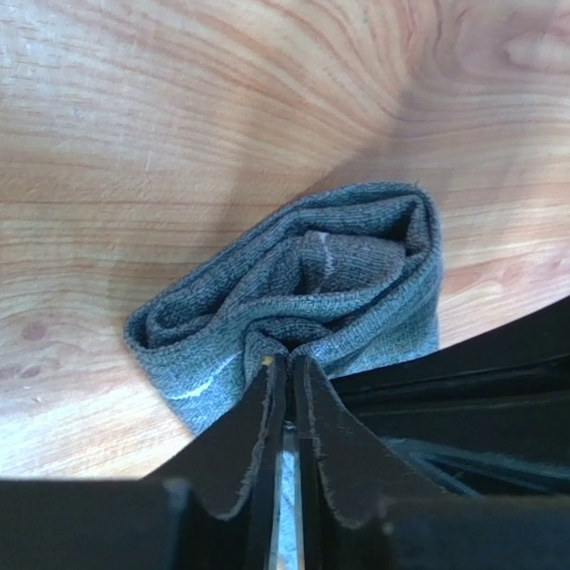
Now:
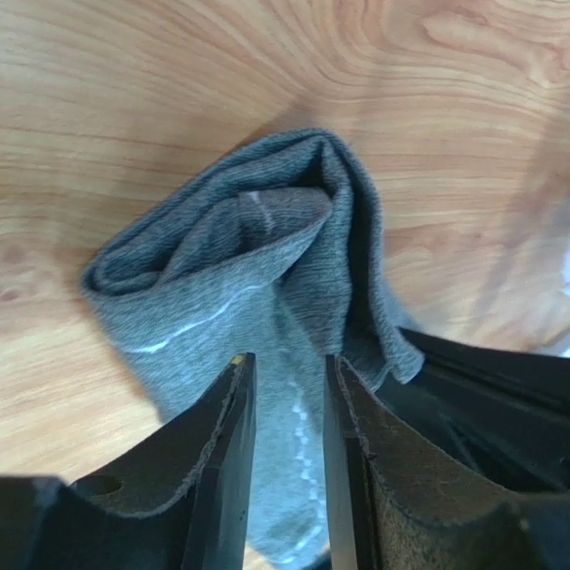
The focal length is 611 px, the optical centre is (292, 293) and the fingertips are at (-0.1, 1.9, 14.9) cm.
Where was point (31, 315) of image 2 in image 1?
[56, 389]
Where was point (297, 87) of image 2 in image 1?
[357, 129]
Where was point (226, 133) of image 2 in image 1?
[276, 185]
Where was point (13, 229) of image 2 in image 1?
[33, 305]
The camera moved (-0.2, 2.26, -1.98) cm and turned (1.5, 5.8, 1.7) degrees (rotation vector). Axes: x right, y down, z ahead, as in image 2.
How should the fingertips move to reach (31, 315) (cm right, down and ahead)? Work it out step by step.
Match in image 1: (56, 389)
Lens distortion: small
Corrected for the turn = (56, 389) rotated by (-1.5, -5.8, -1.7) degrees = (-16, 419)
Shift in y = 419 - 315 = 104 px
Pixels from centre = 419 - 293 = 126 px
Depth = (focal length * move down - pixels from centre * move ahead) / shift = (611 * 2.26 - 126 * (-1.98)) / 104 = (1380.86 - (-249.48)) / 104 = 1630.34 / 104 = 15.7 cm
Right of the camera = (x - centre x) * depth / focal length = (31 - 292) * 15.7 / 611 = -6.7 cm
Down from the camera = (y - centre y) * depth / focal length = (315 - 293) * 15.7 / 611 = 0.6 cm
Offset = (right, down, depth) - fingertips = (-6.7, 0.6, 15.7) - (-0.1, 1.9, 14.9) = (-6.6, -1.3, 0.8) cm
Would closing now pinch that exact spot? no
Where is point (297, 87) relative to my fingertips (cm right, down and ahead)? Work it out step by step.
Match in image 1: (357, 129)
Lens distortion: small
Corrected for the turn = (357, 129) rotated by (-1.5, -5.8, -1.7) degrees = (290, 146)
Shift in y = 146 - 87 = 59 px
Pixels from centre = 146 - 293 = -147 px
Depth = (focal length * move down - pixels from centre * move ahead) / shift = (611 * 2.26 - (-147) * (-1.98)) / 59 = (1380.86 - 291.06) / 59 = 1089.8 / 59 = 18.5 cm
Right of the camera = (x - centre x) * depth / focal length = (297 - 292) * 18.5 / 611 = 0.2 cm
Down from the camera = (y - centre y) * depth / focal length = (87 - 293) * 18.5 / 611 = -6.2 cm
Offset = (right, down, depth) - fingertips = (0.2, -6.2, 18.5) - (-0.1, 1.9, 14.9) = (0.3, -8.1, 3.6) cm
Would closing now pinch that exact spot? no
